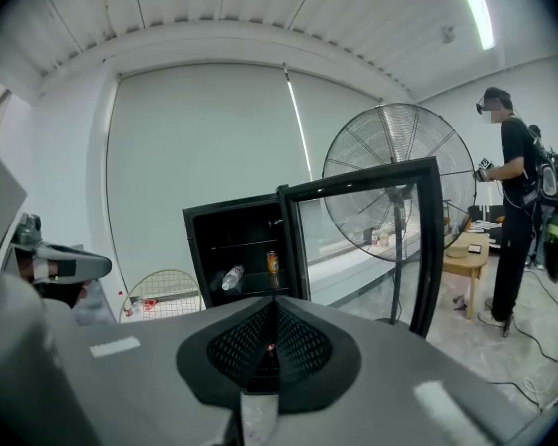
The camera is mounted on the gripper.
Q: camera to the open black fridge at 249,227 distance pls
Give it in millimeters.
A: 749
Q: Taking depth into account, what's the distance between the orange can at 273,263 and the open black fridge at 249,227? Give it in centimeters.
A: 21.8
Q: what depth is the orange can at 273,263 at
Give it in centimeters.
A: 74.1
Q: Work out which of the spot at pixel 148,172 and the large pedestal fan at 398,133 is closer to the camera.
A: large pedestal fan at 398,133
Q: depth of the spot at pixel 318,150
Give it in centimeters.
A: 134.1
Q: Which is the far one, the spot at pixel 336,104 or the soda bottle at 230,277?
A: spot at pixel 336,104
